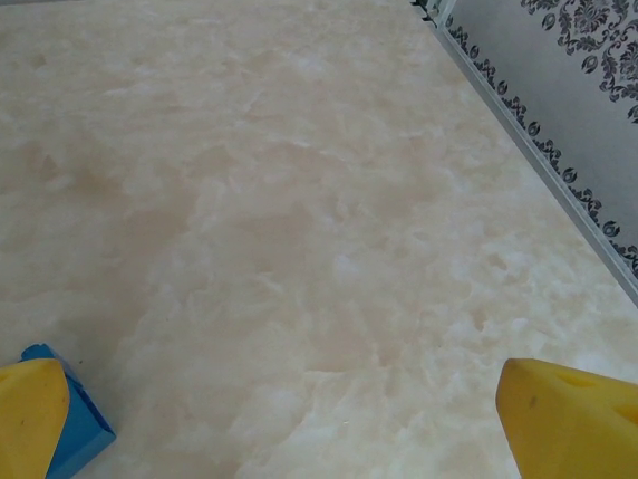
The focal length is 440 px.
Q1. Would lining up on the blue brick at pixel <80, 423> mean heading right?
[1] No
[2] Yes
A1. [1] No

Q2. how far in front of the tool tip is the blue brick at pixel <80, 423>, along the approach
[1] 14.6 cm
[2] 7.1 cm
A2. [2] 7.1 cm

